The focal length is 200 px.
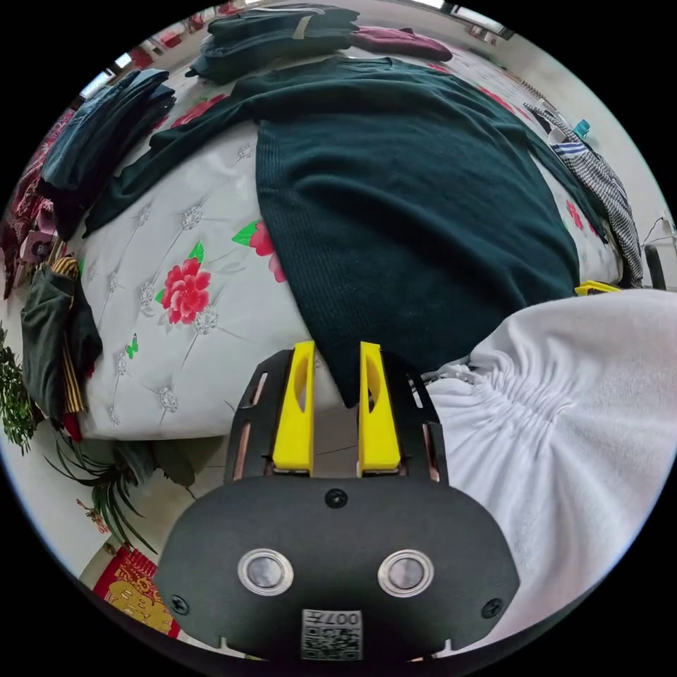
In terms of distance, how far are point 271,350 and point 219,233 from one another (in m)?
0.147

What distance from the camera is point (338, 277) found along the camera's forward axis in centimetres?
17.5

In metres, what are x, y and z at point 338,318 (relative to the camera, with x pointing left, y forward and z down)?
(0.002, 0.178, -0.024)

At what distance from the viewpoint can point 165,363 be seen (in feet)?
0.600

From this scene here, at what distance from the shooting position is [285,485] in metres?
0.048

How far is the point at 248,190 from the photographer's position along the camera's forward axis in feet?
0.566

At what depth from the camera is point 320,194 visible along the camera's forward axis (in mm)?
165

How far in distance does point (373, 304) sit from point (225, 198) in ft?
0.705

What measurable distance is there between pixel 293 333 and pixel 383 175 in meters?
0.191

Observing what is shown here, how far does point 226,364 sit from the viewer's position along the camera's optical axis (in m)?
0.183

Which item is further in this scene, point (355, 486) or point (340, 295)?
point (340, 295)

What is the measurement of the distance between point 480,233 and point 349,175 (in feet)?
0.519

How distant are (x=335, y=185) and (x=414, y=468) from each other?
231 mm

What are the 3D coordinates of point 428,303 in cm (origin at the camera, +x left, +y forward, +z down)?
(-8.3, 17.7, -3.9)

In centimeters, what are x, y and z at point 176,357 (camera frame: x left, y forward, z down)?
(19.0, 18.2, 1.5)

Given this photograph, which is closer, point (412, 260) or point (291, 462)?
point (291, 462)

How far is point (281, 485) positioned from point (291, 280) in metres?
0.167

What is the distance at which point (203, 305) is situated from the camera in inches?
7.13

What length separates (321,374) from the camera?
0.186m

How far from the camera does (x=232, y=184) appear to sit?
6.72 inches
